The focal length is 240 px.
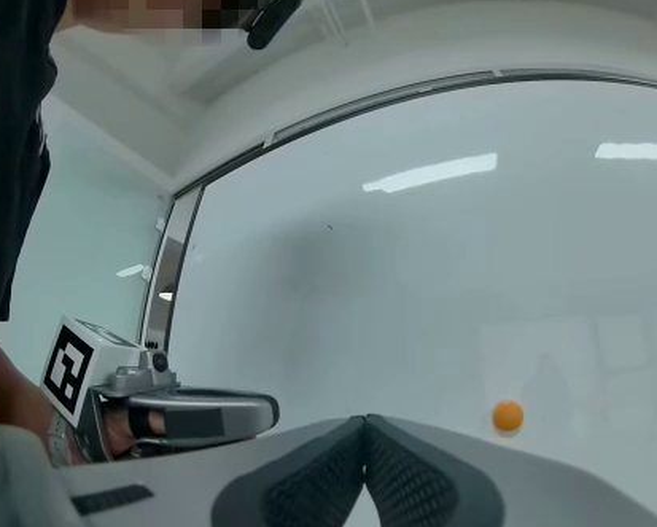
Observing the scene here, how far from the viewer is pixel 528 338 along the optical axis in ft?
0.60

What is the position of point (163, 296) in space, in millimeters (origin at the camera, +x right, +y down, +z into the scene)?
(-1138, 199, 1499)

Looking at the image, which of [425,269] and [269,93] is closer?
[425,269]

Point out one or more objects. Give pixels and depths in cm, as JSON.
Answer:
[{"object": "magnet", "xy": [508, 414], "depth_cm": 16.4}]

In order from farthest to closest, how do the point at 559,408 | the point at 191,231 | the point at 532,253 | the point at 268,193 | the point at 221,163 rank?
the point at 221,163 → the point at 191,231 → the point at 268,193 → the point at 532,253 → the point at 559,408

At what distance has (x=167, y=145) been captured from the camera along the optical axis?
183.0 centimetres

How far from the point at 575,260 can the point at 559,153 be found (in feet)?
0.53

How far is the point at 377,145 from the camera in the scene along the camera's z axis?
0.38 metres

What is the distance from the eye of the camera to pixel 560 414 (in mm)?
137

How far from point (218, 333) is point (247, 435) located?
0.29 metres

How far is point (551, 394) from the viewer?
15.1 cm

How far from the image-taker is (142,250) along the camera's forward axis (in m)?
1.42

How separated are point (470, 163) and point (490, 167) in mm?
29

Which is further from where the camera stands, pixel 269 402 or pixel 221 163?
pixel 221 163

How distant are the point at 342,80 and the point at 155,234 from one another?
59.82 inches

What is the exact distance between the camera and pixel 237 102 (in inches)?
71.64

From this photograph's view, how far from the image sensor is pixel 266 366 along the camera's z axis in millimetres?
322

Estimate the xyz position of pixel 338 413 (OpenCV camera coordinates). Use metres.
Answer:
(0.008, 0.174, 0.247)
